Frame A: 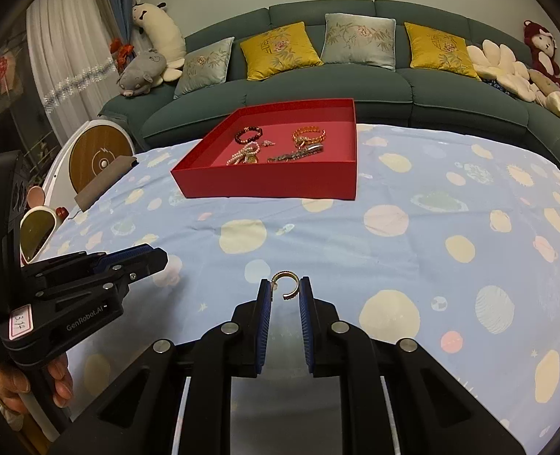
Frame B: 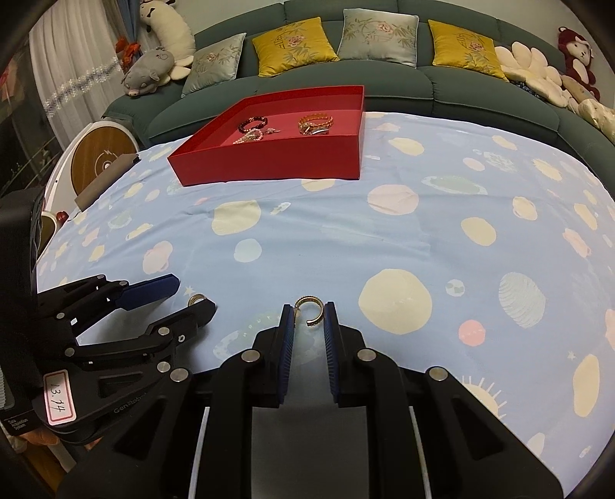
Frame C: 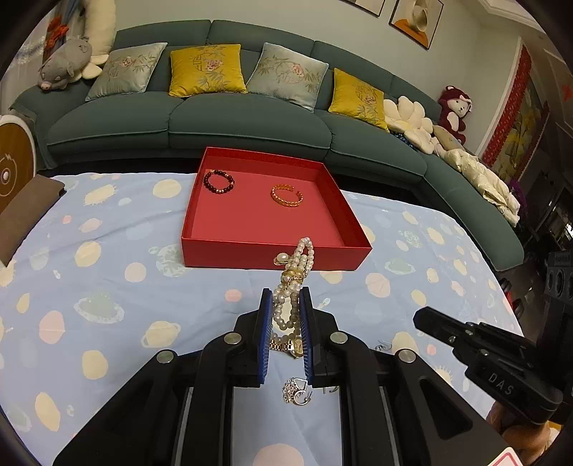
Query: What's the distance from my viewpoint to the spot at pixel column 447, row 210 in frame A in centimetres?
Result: 19.8cm.
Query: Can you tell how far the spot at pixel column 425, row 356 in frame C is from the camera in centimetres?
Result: 23.7cm.
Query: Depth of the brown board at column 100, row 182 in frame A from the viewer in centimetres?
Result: 45.7cm.
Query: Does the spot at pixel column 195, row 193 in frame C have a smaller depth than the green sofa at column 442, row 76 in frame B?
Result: Yes.
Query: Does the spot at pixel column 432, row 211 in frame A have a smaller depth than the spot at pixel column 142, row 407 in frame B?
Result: No.
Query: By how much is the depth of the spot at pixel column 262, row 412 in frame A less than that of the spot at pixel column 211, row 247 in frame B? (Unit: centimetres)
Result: 8.7cm.
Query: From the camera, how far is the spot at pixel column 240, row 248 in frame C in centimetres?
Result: 23.9cm.
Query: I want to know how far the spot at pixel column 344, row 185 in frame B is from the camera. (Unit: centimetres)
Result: 22.6cm.
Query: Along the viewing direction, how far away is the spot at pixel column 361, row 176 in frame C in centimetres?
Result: 110.8cm.
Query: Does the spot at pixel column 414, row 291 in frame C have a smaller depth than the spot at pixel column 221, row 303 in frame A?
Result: No.
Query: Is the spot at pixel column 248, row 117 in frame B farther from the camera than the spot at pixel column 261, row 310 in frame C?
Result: Yes.
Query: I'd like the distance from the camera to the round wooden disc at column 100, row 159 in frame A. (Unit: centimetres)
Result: 88.4cm.
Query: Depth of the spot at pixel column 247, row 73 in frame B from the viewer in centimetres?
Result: 108.2cm.
